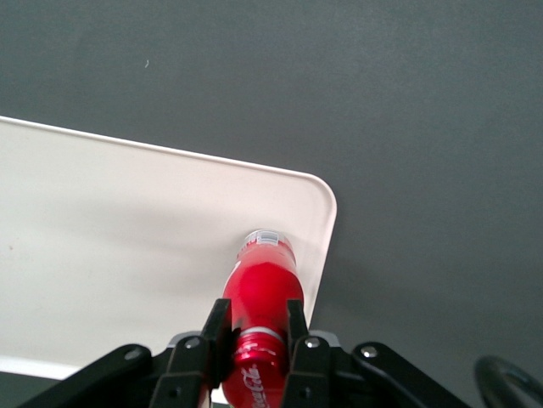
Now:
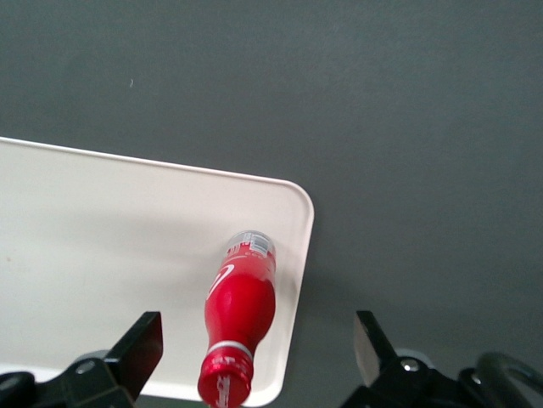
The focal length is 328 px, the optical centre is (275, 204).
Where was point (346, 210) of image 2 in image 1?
[369, 206]
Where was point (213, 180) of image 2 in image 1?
[231, 171]
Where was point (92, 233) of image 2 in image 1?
[100, 222]
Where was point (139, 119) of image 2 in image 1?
[154, 102]
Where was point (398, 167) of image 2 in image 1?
[426, 163]
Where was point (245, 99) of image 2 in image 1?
[268, 84]
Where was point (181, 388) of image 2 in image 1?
hidden
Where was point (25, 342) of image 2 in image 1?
[26, 334]
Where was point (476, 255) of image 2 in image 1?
[502, 258]
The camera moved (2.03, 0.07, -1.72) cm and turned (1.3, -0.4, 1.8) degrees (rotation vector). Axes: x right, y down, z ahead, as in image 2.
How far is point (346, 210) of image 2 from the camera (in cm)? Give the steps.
Same point in image 1: (369, 206)
Lens distortion: small
Corrected for the turn = (369, 206) rotated by (-1.3, 0.4, -1.8) degrees = (372, 210)
Parallax in x = 372 - 346 = 26 px
Pixels from centre = 372 - 275 = 97 px
Depth = (focal length * move right - pixels from centre * move ahead) / parallax = (328 * 2.03 - 97 * (-1.72)) / 26 = (665.84 - (-166.84)) / 26 = 832.68 / 26 = 32.0 cm
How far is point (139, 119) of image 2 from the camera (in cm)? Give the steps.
Same point in image 1: (154, 102)
Lens distortion: small
Corrected for the turn = (154, 102) rotated by (-1.3, 0.4, -1.8) degrees = (154, 114)
Parallax in x = 154 - 139 = 15 px
Pixels from centre = 154 - 275 = -121 px
Depth = (focal length * move right - pixels from centre * move ahead) / parallax = (328 * 2.03 - (-121) * (-1.72)) / 15 = (665.84 - 208.12) / 15 = 457.72 / 15 = 30.5 cm
